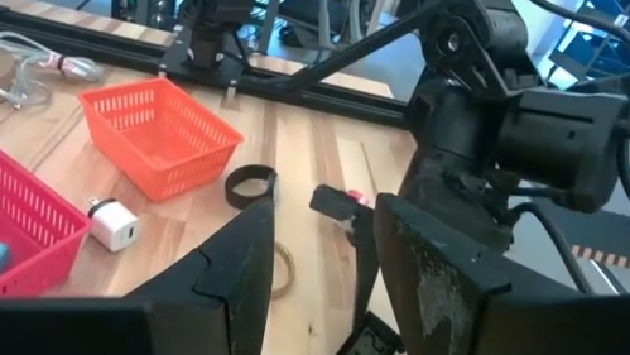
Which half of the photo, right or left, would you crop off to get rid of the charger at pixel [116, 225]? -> left
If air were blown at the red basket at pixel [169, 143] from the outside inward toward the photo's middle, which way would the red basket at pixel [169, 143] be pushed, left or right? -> right
